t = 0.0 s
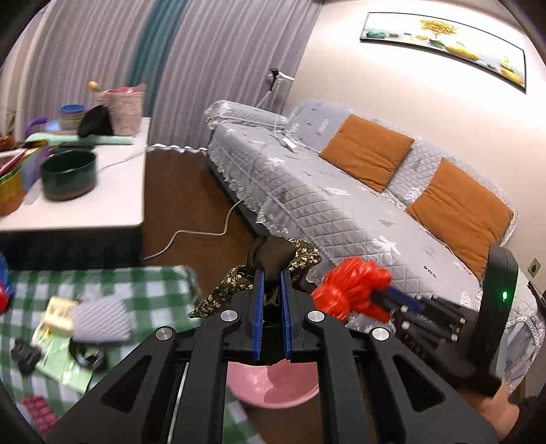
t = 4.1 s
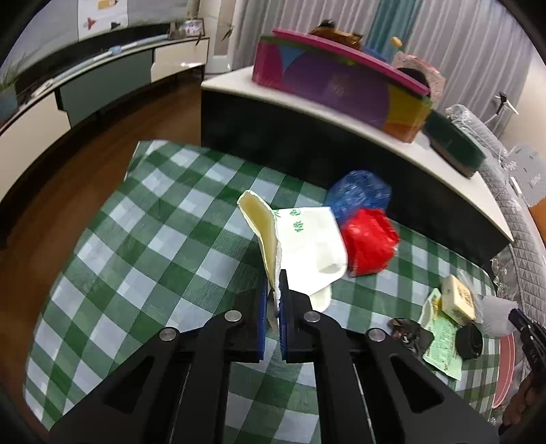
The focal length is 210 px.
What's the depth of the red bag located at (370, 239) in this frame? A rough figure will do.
201 millimeters.
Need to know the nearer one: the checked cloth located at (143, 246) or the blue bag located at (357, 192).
The checked cloth.
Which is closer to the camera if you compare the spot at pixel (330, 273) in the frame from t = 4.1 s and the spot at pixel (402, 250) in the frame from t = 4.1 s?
The spot at pixel (330, 273) in the frame from t = 4.1 s.
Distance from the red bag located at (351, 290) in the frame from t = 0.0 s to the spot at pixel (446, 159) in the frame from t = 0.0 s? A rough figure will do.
1102 millimeters.
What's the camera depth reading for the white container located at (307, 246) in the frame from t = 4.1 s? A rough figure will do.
181 millimeters.
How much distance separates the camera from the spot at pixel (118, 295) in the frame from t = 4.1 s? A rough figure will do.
145 millimeters.
